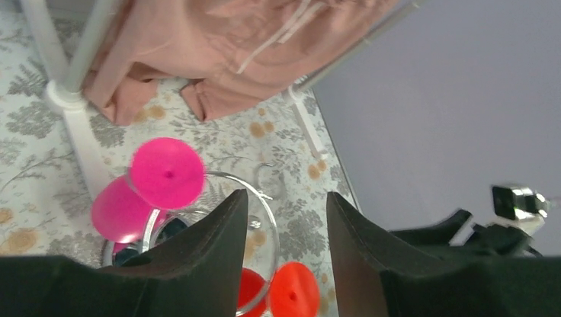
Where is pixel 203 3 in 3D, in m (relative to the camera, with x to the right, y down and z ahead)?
(-0.092, -0.188, 0.395)

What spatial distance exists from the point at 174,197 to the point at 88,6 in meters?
0.476

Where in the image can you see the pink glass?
[168,172]

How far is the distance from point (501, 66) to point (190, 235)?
2.542ft

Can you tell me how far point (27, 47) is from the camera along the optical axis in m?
0.515

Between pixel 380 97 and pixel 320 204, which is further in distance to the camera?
pixel 380 97

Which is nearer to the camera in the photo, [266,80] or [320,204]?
[266,80]

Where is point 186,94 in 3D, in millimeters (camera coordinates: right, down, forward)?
(-187, -127, 656)

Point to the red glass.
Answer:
(293,296)

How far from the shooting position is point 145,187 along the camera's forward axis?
12.24 inches

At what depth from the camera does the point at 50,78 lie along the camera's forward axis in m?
0.501

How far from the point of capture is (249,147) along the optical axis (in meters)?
0.720

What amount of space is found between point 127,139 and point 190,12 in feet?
0.855

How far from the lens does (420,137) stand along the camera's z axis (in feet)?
2.629

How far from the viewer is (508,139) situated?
2.187 feet

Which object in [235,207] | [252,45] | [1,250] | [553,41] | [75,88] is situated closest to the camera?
[235,207]

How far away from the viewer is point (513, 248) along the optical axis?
334 millimetres

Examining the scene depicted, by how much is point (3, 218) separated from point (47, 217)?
0.045 metres

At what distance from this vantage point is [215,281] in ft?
0.276
